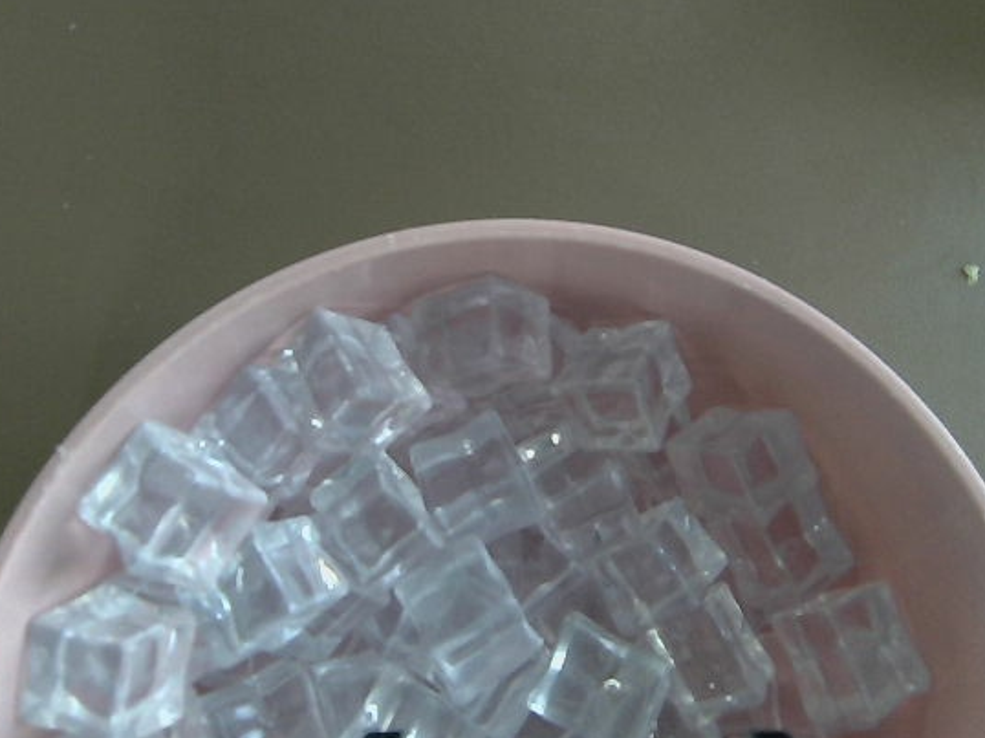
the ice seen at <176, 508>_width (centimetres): 2.8
